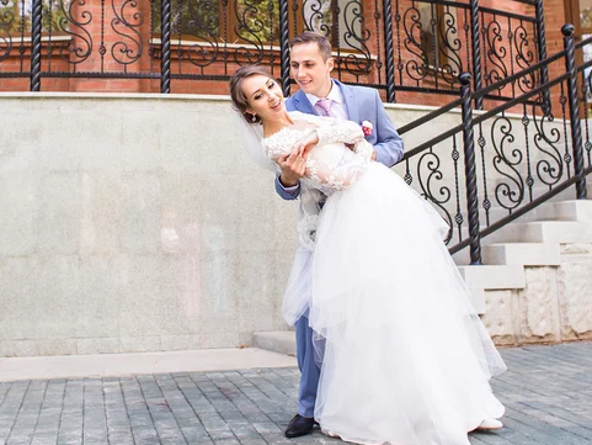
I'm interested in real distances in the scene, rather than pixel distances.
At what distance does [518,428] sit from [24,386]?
11.1 ft

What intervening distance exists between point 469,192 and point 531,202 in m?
0.71

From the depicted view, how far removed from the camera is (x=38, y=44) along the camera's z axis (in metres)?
6.89

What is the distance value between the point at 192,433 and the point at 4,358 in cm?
338

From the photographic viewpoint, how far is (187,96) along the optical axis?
6.59 m

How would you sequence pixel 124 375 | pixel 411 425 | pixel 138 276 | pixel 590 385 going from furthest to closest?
pixel 138 276 → pixel 124 375 → pixel 590 385 → pixel 411 425

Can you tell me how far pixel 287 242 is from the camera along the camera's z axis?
658cm

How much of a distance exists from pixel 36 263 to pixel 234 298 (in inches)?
72.5

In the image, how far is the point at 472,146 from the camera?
20.3ft

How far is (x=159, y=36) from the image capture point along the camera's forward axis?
9.47 m

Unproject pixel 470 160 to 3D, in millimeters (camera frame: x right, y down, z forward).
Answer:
(1608, -566, 6165)

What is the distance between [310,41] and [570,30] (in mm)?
4537

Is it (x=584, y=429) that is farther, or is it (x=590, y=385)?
(x=590, y=385)

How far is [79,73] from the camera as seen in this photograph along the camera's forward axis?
679 cm

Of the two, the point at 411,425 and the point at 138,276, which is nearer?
the point at 411,425

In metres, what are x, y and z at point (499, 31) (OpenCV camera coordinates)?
(2.72, -2.56, 8.97)

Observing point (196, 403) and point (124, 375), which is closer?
point (196, 403)

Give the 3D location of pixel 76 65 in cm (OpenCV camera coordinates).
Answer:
(-275, -196, 851)

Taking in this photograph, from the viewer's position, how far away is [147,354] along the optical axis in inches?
242

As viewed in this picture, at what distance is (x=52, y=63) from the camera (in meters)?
9.13

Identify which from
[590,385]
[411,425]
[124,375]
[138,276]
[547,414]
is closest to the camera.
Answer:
[411,425]

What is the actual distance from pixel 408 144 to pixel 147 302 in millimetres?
3265

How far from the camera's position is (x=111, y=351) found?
20.4ft
